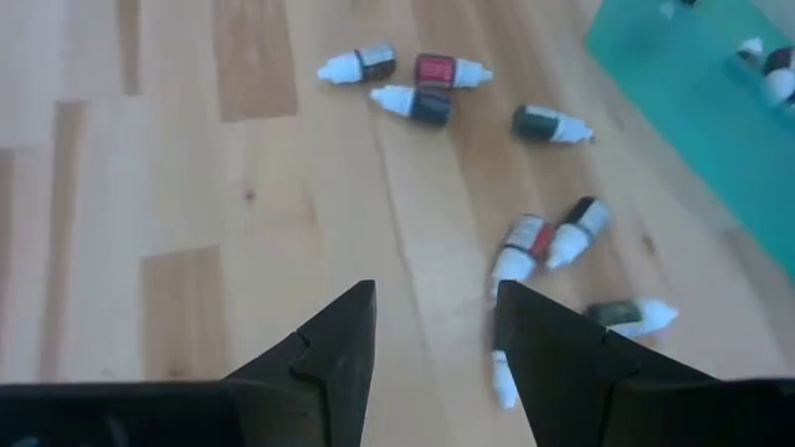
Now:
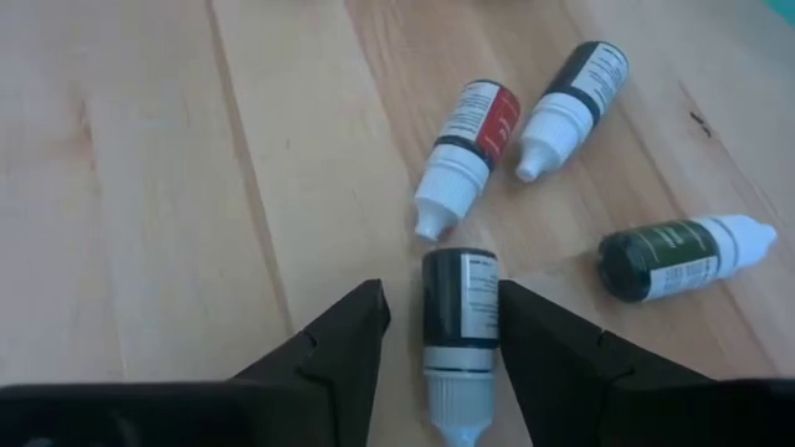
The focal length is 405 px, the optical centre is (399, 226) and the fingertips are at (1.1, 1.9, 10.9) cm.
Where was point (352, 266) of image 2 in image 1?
[454, 308]
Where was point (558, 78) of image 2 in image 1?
[571, 215]
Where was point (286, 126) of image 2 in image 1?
[423, 227]
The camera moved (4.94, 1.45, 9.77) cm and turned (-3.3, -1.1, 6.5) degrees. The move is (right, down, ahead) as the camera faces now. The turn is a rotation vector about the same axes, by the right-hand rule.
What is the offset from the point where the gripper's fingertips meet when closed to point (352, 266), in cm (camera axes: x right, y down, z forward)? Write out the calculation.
In image 1: (454, 308)
Lens distortion: small
With the camera's turn undone = (454, 308) rotated by (3.3, 1.1, -6.5) degrees = (469, 277)
Disparity in x = 469 − 352 = 117 px
Pixels from centre = 469 − 399 = 70 px
Depth = (focal length × move right − pixels from centre × move ahead) ÷ disparity = (405 × 4.94 − 70 × 9.77) ÷ 117 = (2000.7 − 683.9) ÷ 117 = 1316.8 ÷ 117 = 11.3 cm
Right of the camera = (x − centre x) × depth ÷ focal length = (352 − 399) × 11.3 ÷ 405 = -1.3 cm
Down from the camera = (y − centre y) × depth ÷ focal length = (266 − 226) × 11.3 ÷ 405 = 1.1 cm
From the fingertips = (right, down, depth) − fingertips = (-1.3, 1.1, 11.3) − (1.1, 1.9, 10.9) = (-2.4, -0.8, 0.4) cm
Between the fingers? maybe
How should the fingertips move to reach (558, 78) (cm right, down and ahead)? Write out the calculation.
In image 1: (571, 215)
Lens distortion: small
With the camera's turn undone = (571, 215) rotated by (3.3, 1.1, -6.5) degrees = (577, 171)
Disparity in y = 171 − 78 = 93 px
Pixels from centre = 171 − 226 = -55 px
Depth = (focal length × move down − pixels from centre × move ahead) ÷ disparity = (405 × 1.45 − (-55) × 9.77) ÷ 93 = (587.25 − (-537.35)) ÷ 93 = 1124.6 ÷ 93 = 12.1 cm
Right of the camera = (x − centre x) × depth ÷ focal length = (558 − 399) × 12.1 ÷ 405 = 4.8 cm
Down from the camera = (y − centre y) × depth ÷ focal length = (78 − 226) × 12.1 ÷ 405 = -4.4 cm
From the fingertips = (right, down, depth) − fingertips = (4.8, -4.4, 12.1) − (1.1, 1.9, 10.9) = (3.7, -6.3, 1.2) cm
Between the fingers? no
